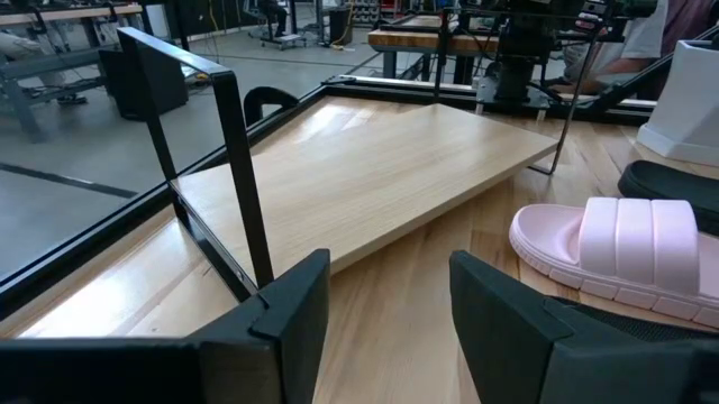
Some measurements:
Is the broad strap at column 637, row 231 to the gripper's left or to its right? right
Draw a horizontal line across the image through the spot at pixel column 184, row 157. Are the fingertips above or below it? Below.
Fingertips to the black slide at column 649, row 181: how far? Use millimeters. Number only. 422
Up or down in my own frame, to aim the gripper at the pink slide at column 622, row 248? down
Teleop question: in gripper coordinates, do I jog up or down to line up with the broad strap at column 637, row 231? down
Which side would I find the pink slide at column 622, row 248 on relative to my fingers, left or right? right
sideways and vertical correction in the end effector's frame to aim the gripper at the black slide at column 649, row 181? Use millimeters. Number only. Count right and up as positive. (305, -55)
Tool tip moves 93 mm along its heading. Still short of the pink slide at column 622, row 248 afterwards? Yes.
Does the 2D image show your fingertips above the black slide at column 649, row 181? No.
